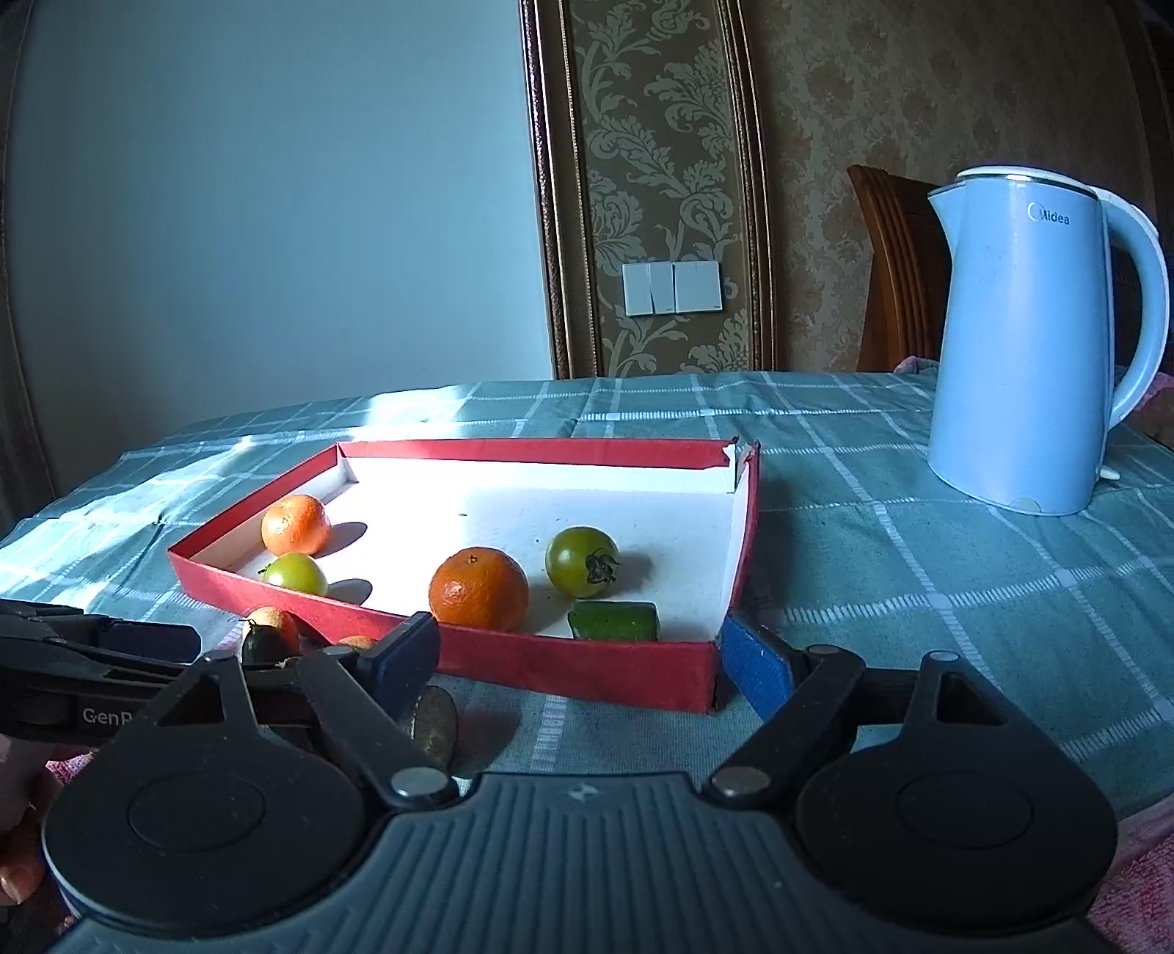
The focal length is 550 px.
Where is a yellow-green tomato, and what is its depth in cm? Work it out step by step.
Location: (580, 558)
Edge pixels: (545, 562), (618, 562)
Apparent size = 618 − 545 = 73 px
Real size ≈ 3.3 cm
Distance = focal length × real size / apparent size = 550 × 3.3 / 73 = 24.9 cm
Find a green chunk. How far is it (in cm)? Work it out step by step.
Location: (609, 621)
Edge pixels: (567, 618), (658, 623)
Apparent size = √((658 − 567)² + (623 − 618)²) = 91 px
Real size ≈ 3.3 cm
Distance = focal length × real size / apparent size = 550 × 3.3 / 91 = 19.9 cm
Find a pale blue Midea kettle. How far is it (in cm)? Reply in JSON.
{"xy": [1029, 402], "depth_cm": 26.6}
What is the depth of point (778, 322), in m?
0.964
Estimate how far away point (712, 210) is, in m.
0.850
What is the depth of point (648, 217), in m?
0.838
